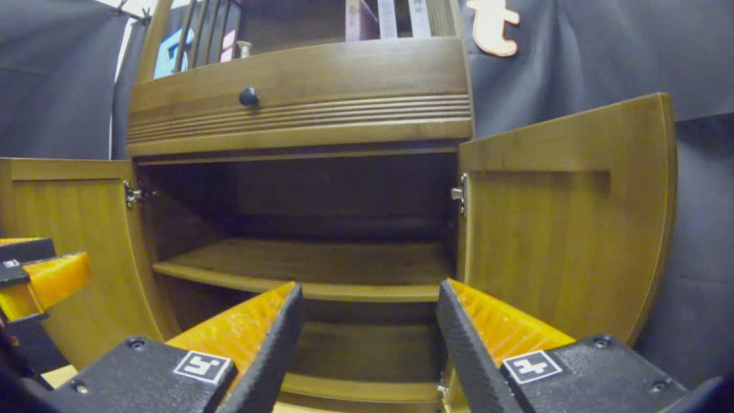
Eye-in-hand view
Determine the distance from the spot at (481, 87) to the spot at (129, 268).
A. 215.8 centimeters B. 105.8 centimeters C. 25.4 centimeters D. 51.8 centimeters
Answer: B.
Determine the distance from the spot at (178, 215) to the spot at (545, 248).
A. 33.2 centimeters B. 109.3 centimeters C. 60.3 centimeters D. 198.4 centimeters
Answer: C.
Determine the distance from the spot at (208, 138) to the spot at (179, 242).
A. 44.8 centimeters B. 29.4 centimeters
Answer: B.
